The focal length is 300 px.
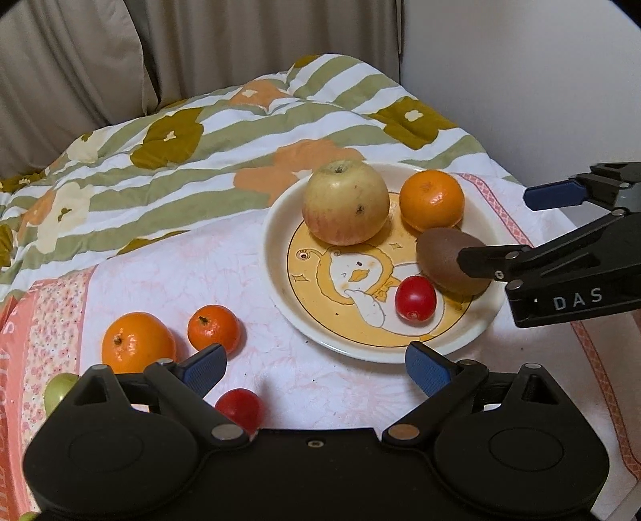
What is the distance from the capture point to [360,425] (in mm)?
178

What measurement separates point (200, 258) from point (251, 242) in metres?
0.05

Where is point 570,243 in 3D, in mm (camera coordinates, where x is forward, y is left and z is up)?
(93, -109, 15)

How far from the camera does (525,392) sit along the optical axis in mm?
72

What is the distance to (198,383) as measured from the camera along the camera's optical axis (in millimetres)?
113

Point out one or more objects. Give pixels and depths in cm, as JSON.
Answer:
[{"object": "pale pink sheet", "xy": [224, 273], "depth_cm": 25.5}, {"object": "white wall", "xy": [521, 80], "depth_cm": 54.2}]

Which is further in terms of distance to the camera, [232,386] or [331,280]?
[331,280]

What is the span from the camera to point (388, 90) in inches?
30.32

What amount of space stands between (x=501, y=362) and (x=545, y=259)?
0.12m

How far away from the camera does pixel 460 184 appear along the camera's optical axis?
0.30m

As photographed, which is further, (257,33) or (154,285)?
(257,33)

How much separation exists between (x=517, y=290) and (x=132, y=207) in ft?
2.50

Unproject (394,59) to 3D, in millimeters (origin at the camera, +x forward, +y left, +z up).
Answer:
(1031, -348, 967)

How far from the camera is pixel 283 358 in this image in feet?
0.69

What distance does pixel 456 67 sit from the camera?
763mm

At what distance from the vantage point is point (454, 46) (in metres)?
0.71

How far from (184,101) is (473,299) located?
3.935 ft

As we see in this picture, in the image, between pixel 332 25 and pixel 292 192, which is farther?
pixel 332 25
